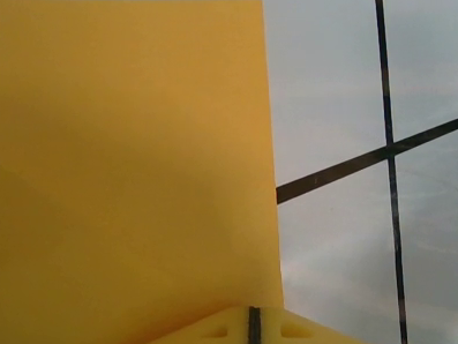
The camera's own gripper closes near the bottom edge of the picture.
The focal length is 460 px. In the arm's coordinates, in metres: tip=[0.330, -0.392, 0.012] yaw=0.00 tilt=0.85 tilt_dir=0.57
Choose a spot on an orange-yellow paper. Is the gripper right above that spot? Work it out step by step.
Orange-yellow paper: pixel (80, 206)
Where the gripper would land: (237, 322)
Offset right in the image ≈ -0.036 m
Offset up in the image ≈ 0.029 m
Image right, in the arm's axes = (cos(yaw), sin(yaw)) = (cos(0.00), sin(0.00)) = (1.000, 0.000)
Image up, in the arm's axes = (-sin(yaw), cos(yaw)) = (0.000, 1.000)
Move = offset right * image right + offset up * image up = -0.036 * (1.000, 0.000) + 0.029 * (0.000, 1.000) = (-0.036, 0.029) m
New position = tip + move = (0.330, -0.392) + (-0.036, 0.029) = (0.294, -0.363) m
Distance to move = sqrt((-0.036)^2 + 0.029^2) = 0.046 m
Lined up (within 0.02 m)? 0.046 >= 0.02, so no
